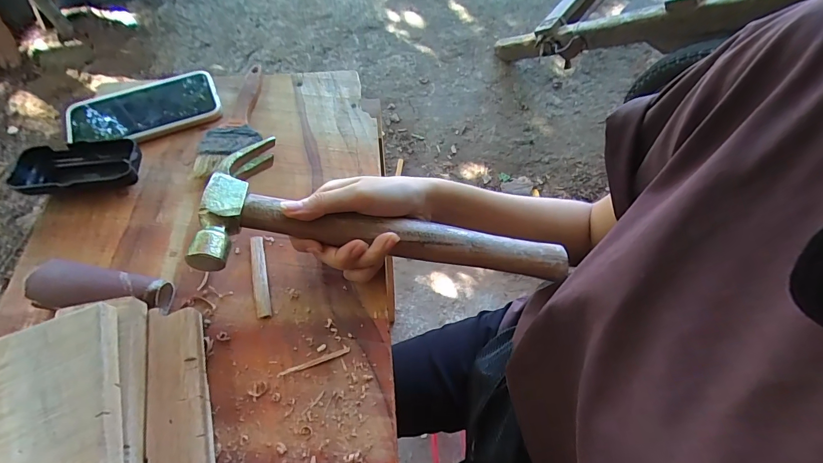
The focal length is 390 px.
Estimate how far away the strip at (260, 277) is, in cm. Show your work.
Edges: (254, 236), (264, 318)
True size across the line of sight ~ 7.3 cm
Apparent size = sqrt((264 - 254)**2 + (318 - 236)**2) = 83 px
Distance from the camera = focal length * true size / apparent size = 390 * 7.3 / 83 = 34.3 cm
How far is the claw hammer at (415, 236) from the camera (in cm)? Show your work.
Edges: (188, 245), (568, 255)
True size across the line of sight ~ 32.8 cm
Apparent size = sqrt((568 - 188)**2 + (255 - 245)**2) = 380 px
Distance from the camera = focal length * true size / apparent size = 390 * 32.8 / 380 = 33.7 cm
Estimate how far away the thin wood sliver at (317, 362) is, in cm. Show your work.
Edges: (277, 376), (350, 348)
True size across the line of sight ~ 6.2 cm
Apparent size = sqrt((350 - 277)**2 + (376 - 348)**2) = 78 px
Distance from the camera = focal length * true size / apparent size = 390 * 6.2 / 78 = 31.0 cm
